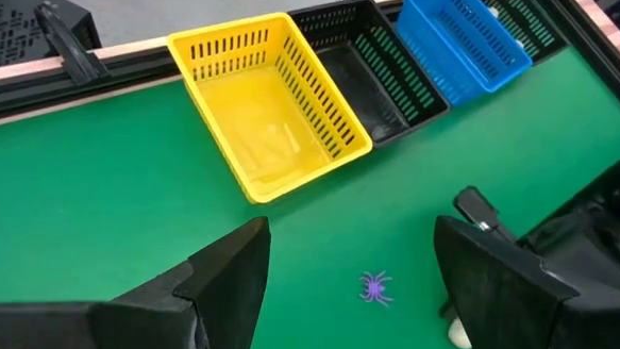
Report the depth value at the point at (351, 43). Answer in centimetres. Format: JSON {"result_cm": 39.2}
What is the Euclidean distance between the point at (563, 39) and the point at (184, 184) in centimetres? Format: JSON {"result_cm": 53.7}
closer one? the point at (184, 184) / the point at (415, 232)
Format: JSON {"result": "point at (184, 184)"}
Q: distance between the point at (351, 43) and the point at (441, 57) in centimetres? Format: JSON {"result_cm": 10.4}
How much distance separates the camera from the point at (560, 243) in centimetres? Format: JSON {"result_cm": 24.1}
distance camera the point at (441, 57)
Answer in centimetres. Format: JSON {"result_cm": 38.6}
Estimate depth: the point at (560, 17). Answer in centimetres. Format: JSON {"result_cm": 58.6}
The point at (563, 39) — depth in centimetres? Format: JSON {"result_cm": 47.3}
